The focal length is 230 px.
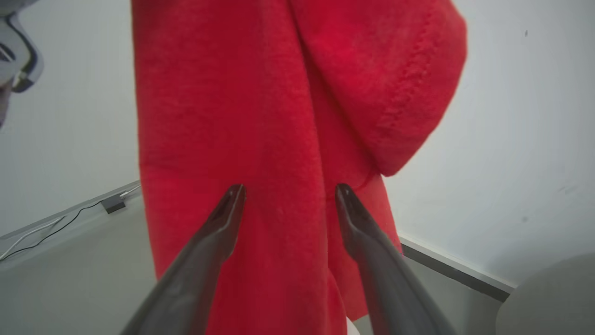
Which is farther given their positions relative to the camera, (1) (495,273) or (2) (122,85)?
(2) (122,85)

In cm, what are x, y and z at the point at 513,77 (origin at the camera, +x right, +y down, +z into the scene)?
(38.5, -19.0, 38.5)

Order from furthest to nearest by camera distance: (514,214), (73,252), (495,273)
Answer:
(73,252) > (495,273) > (514,214)

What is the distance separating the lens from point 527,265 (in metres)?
0.485

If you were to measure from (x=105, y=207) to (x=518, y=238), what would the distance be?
113.8 cm

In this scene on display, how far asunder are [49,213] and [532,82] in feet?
3.937

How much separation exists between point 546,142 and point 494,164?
0.089m

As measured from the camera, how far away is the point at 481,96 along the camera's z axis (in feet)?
1.395

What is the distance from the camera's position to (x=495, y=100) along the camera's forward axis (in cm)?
41.4

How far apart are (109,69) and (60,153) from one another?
269 millimetres

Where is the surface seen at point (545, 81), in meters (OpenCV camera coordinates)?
(0.421, -0.174, 0.359)

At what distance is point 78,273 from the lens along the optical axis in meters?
0.579

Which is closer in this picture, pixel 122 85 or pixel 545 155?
pixel 545 155

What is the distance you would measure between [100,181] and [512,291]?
3.883 feet

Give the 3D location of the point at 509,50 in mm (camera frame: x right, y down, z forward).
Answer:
(369, -233, 374)

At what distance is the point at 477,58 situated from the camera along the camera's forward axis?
40.6cm

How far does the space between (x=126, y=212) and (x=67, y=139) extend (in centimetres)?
26.6

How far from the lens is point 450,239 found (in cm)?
57.8

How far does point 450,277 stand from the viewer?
610 mm

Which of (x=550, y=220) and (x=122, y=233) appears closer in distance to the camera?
(x=550, y=220)

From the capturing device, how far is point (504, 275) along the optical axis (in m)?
0.527

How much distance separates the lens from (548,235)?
43.9 cm

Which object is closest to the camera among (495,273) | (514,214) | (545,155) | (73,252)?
(545,155)
